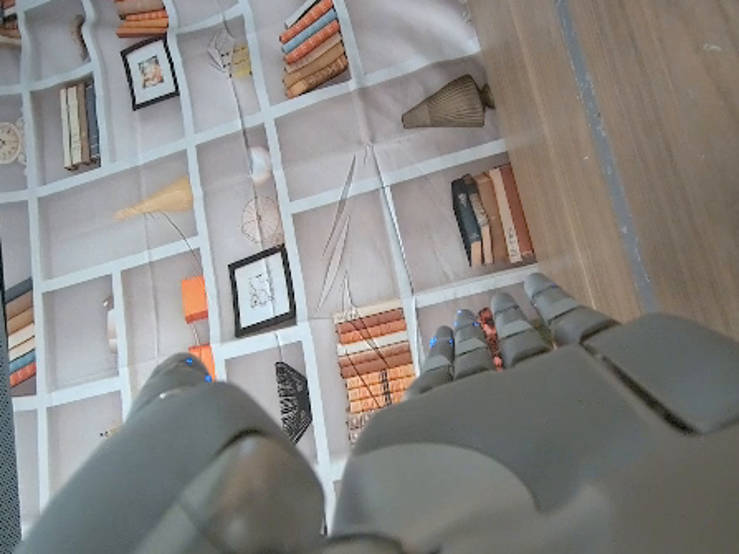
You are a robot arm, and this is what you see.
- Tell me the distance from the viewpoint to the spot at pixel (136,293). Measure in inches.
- Its depth is about 25.0 in.
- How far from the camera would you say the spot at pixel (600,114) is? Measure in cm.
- Its depth is about 21.8 cm.
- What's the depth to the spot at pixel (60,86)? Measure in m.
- Roughly 0.750 m.
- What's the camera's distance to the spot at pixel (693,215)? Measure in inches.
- Somewhere near 6.0 in.
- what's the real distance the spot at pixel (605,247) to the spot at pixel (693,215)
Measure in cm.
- Approximately 10.3 cm.
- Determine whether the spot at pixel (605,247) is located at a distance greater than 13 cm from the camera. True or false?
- true
